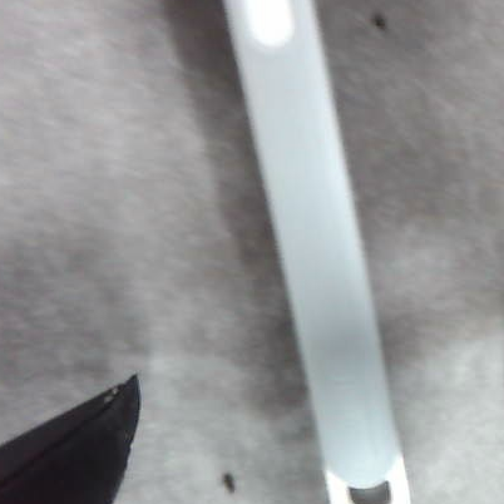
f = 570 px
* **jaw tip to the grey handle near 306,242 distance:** 3.6 centimeters
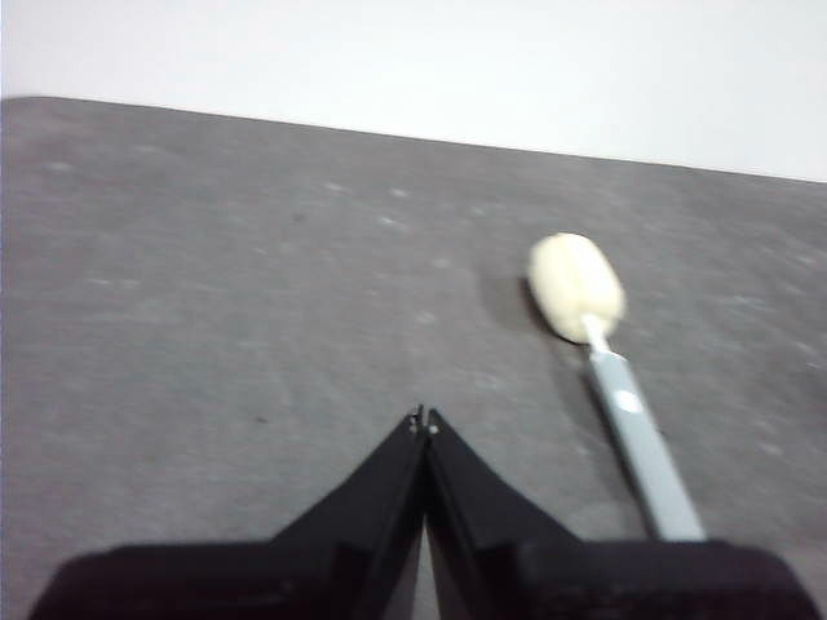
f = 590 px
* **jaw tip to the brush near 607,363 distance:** 23.4 centimeters
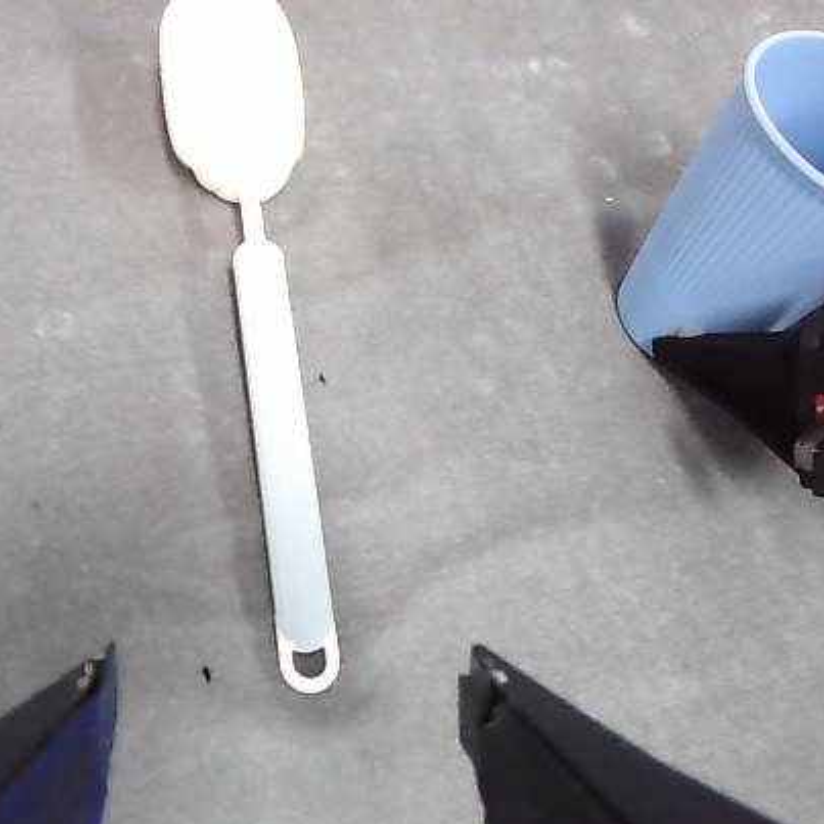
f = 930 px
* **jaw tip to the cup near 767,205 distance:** 25.1 centimeters
